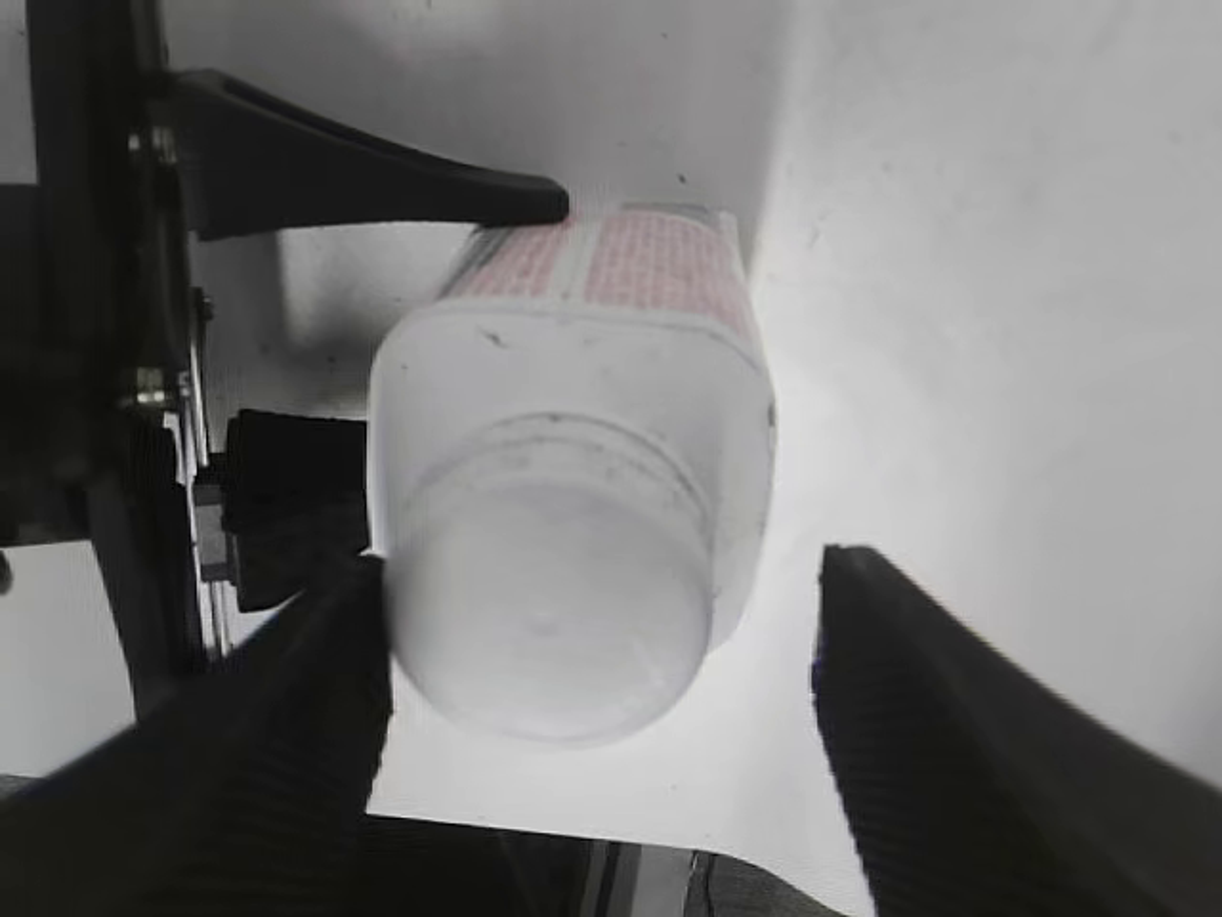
Prompt: How far does the camera sit from the cap? Tell me briefly.
Response: Roughly 0.105 meters.

Prompt: Can you tell whether the cap is broader than 0.025 meters? Reply YES or NO.
Response: YES

